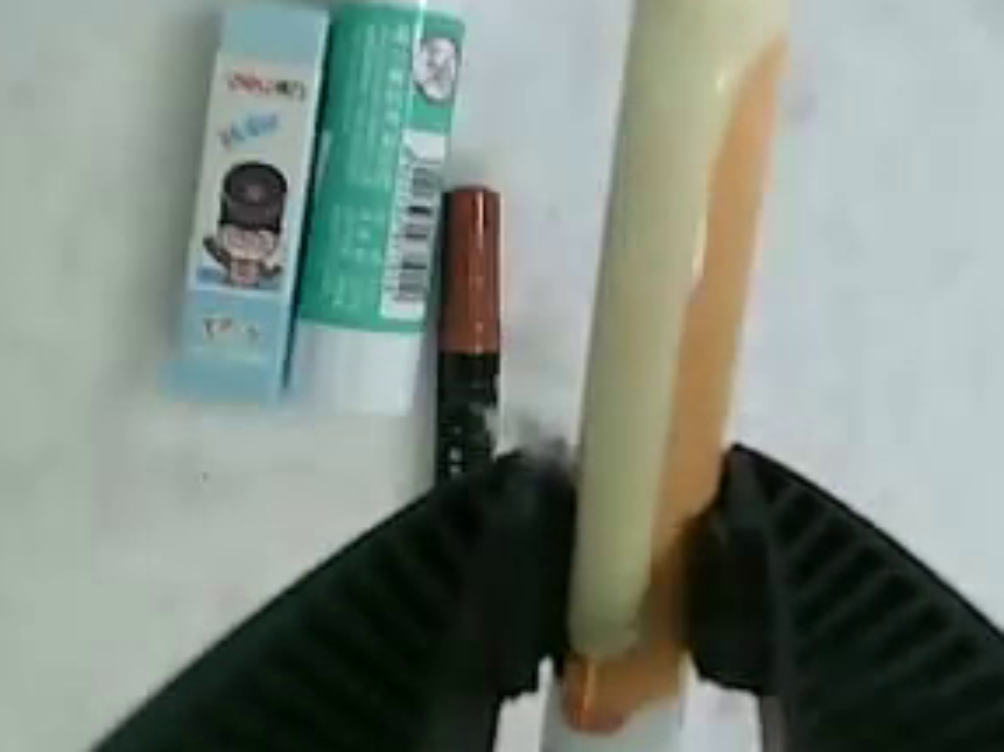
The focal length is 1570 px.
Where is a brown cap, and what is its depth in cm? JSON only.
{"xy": [477, 211], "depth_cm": 24.9}
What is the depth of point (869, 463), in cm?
27.1
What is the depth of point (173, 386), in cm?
25.1
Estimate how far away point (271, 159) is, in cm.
23.2
